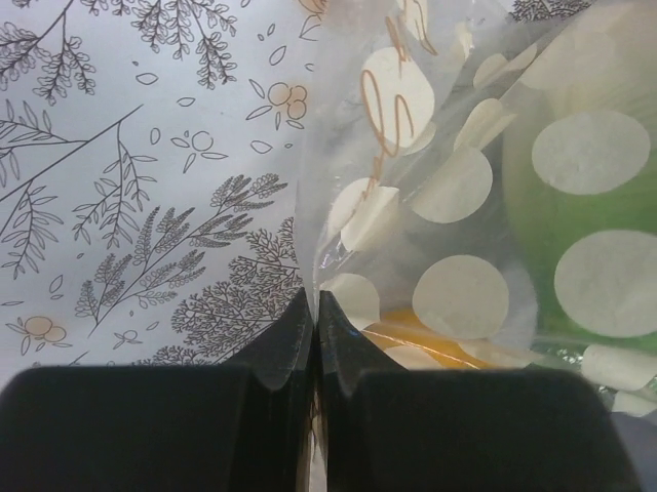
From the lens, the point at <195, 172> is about 16.6 cm away.
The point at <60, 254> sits 16.1 cm from the camera.
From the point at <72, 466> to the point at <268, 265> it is 16.9 cm.
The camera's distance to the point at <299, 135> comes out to 17.4 cm.
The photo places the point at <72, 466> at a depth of 2.9 cm.
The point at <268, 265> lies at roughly 19.7 cm from the camera.
